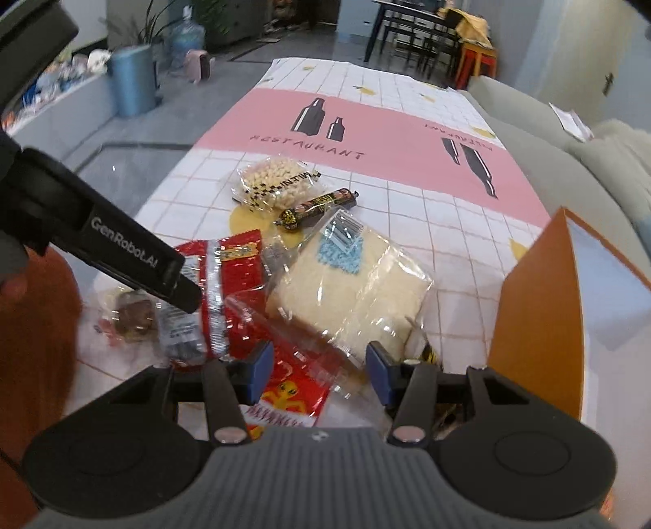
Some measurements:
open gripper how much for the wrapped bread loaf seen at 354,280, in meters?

0.092 m

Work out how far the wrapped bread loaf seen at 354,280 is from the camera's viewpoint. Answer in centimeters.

22.1 cm

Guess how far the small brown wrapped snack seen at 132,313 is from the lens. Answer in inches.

7.4 in

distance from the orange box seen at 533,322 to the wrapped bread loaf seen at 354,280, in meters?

0.140 m

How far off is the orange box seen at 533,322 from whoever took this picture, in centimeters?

18.3 cm

